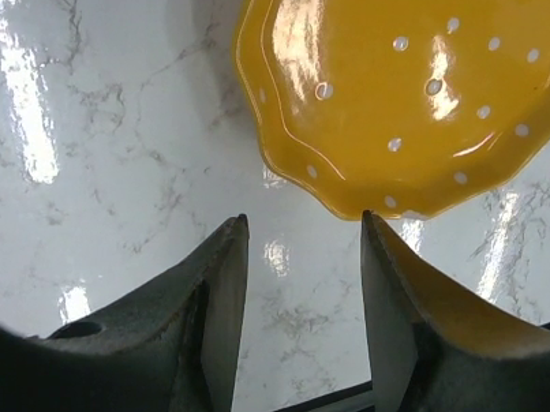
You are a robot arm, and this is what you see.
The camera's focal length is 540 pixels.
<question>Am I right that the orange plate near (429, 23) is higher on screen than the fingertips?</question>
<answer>yes</answer>
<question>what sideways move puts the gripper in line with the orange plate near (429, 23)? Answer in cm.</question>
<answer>right: 5.7</answer>
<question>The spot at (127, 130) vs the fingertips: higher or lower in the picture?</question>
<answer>higher</answer>
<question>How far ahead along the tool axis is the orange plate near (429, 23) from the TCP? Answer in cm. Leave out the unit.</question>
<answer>12.0</answer>
